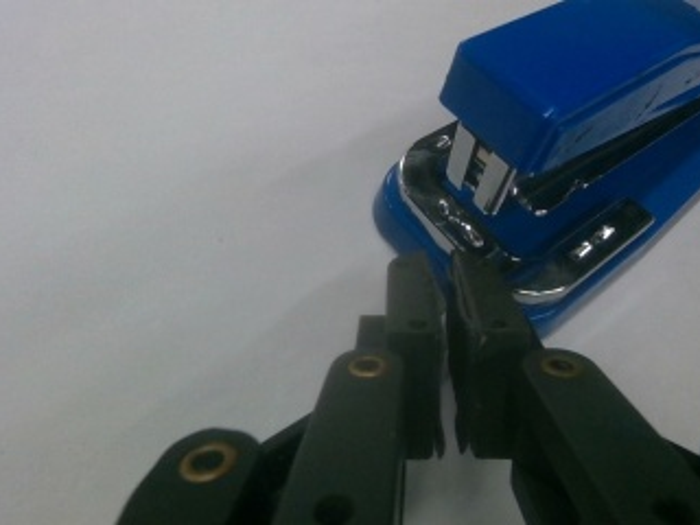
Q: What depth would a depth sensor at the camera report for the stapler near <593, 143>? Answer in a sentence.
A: The distance between the lens and the stapler near <593, 143> is 8.8 centimeters.
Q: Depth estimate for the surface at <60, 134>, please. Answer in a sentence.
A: The camera is separated from the surface at <60, 134> by 14.3 centimeters.
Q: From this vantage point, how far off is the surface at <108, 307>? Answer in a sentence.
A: Looking through the camera, the surface at <108, 307> is about 11.6 centimeters away.
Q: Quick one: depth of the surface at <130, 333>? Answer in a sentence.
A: In this image, the depth of the surface at <130, 333> is roughly 11.3 centimeters.
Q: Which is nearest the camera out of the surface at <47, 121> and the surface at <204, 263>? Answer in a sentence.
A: Between the surface at <47, 121> and the surface at <204, 263>, the one closer to the camera is the surface at <204, 263>.
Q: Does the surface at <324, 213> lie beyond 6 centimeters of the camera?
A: yes
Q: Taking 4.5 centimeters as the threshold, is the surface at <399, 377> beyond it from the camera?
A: yes
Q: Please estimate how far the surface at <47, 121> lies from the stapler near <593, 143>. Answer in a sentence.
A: The Euclidean distance from the surface at <47, 121> to the stapler near <593, 143> measures 14.8 centimeters.
